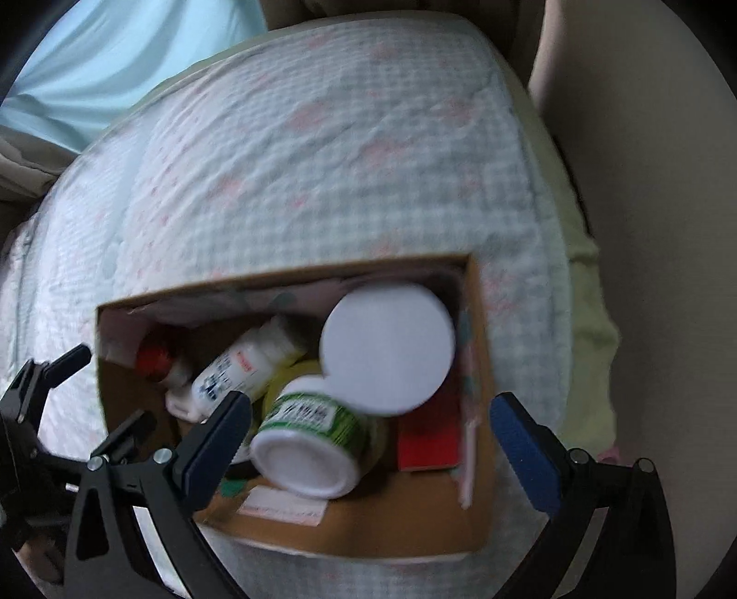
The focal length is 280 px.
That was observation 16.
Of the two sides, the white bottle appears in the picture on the left.
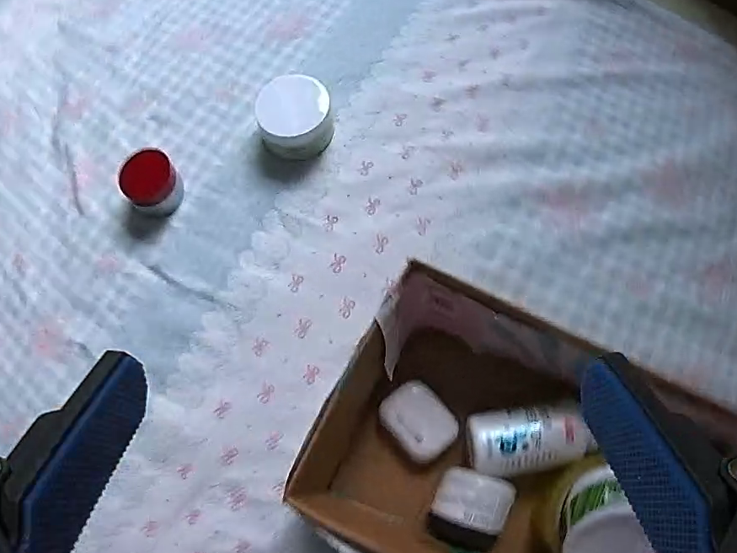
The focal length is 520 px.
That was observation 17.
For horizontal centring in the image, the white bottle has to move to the left.
